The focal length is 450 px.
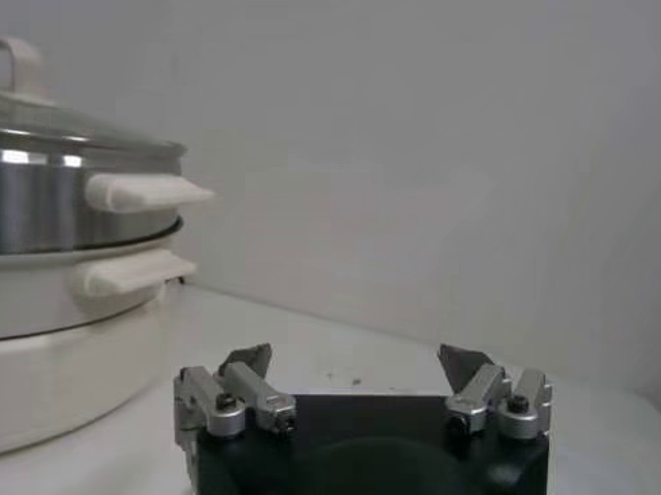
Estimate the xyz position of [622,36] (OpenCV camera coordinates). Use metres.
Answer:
(0.326, -0.235, 0.492)

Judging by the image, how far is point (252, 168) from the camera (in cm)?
64.2

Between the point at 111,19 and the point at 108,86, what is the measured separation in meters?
0.097

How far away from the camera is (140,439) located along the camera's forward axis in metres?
0.344

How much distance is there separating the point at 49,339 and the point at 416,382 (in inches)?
14.01

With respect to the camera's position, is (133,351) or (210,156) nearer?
(133,351)

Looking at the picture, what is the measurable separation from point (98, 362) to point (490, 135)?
48.1 centimetres

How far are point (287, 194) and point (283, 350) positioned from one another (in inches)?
8.80

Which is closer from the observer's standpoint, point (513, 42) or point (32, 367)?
point (32, 367)

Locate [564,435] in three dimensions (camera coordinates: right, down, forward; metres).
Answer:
(0.232, 0.186, 0.433)

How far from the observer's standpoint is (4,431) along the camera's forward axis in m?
0.296

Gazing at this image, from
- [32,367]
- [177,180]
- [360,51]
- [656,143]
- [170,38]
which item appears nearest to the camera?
[32,367]

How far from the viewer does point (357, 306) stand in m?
0.628

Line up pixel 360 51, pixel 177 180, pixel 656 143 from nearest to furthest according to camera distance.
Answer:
pixel 177 180, pixel 656 143, pixel 360 51

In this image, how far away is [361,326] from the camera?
2.063 ft

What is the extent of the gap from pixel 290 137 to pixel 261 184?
7.8cm

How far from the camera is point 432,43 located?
55.0 cm

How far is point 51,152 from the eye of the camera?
27.4 centimetres

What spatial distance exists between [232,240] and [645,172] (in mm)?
538

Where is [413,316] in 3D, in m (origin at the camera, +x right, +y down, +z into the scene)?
(0.114, 0.095, 0.608)

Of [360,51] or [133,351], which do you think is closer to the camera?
[133,351]

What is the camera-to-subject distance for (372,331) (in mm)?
616

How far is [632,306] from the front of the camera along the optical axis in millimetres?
528
